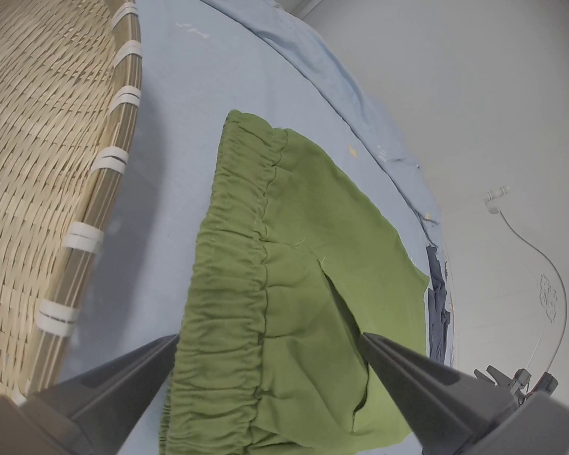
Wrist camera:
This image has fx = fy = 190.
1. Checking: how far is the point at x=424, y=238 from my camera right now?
Around 66.6 centimetres.
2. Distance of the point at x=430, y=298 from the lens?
It's 47.0 centimetres away.
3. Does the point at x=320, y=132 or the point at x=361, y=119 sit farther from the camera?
The point at x=361, y=119.
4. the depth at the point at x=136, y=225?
Roughly 8.4 centimetres.
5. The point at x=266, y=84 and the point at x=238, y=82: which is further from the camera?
My answer is the point at x=266, y=84.
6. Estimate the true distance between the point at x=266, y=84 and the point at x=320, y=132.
It's about 10.6 centimetres.
